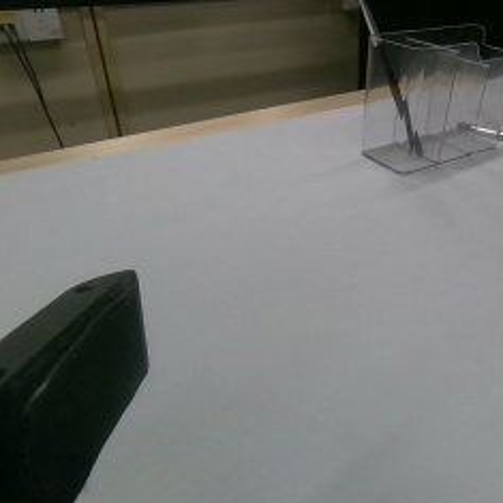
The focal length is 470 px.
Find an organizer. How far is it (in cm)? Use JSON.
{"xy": [441, 75], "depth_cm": 34.9}
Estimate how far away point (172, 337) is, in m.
0.231
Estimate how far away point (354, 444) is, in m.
0.185
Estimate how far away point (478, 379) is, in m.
0.214
